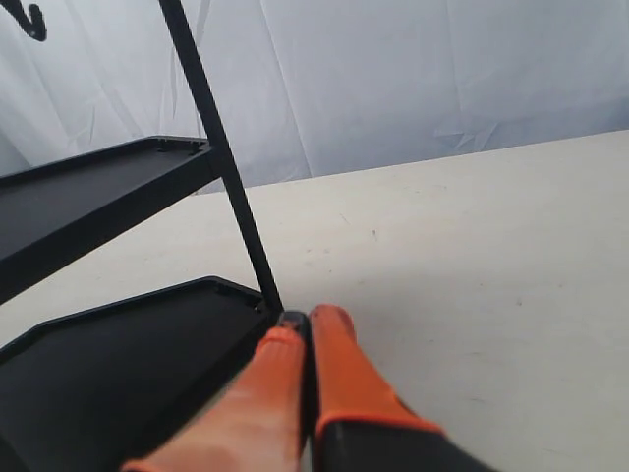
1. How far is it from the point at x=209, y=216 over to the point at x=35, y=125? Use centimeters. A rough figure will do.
41
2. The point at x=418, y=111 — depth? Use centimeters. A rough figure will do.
71
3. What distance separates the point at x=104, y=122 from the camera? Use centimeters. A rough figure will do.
84
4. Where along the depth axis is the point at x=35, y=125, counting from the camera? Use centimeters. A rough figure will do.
88
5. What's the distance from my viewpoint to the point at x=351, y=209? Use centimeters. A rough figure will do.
62
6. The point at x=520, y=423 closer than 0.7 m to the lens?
yes
